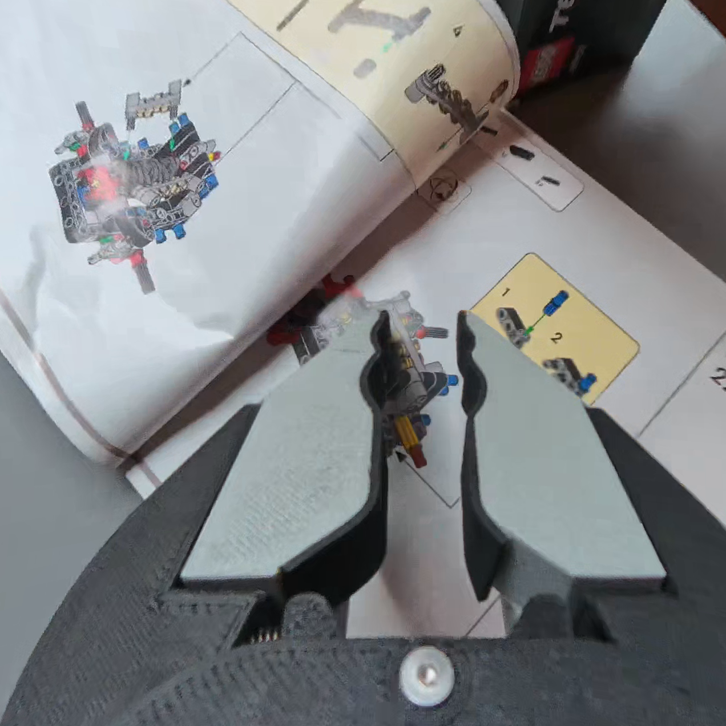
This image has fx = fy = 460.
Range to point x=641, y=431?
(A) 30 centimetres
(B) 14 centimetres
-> (B) 14 centimetres
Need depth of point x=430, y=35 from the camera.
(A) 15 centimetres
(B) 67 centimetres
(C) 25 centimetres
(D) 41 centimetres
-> (A) 15 centimetres
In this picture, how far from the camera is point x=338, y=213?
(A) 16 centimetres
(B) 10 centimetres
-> (A) 16 centimetres
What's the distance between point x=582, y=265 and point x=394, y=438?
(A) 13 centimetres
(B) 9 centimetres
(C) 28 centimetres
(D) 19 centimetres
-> (B) 9 centimetres
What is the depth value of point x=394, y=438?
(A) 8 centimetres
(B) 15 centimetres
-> (B) 15 centimetres
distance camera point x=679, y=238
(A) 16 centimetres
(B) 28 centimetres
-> (A) 16 centimetres
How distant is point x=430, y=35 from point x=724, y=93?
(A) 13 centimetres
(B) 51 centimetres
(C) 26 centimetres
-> (A) 13 centimetres
